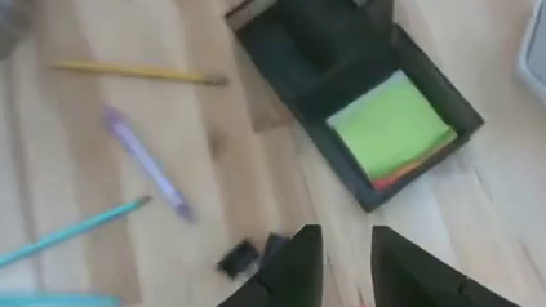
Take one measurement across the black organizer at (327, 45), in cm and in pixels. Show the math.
Real span ≈ 11.4 cm
Opposite edges: (281, 96), (392, 16)
Apparent span = √((392 - 281)² + (96 - 16)²) = 137 px
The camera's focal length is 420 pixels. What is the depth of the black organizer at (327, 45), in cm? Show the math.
Depth = focal length · real span / apparent span = 420 · 11.4 / 137 = 34.9 cm
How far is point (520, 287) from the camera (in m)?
0.323
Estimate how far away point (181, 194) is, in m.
0.374
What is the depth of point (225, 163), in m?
0.374
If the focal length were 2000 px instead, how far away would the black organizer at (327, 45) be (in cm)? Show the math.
Depth = focal length · real span / apparent span = 2000 · 11.4 / 137 = 166.4 cm
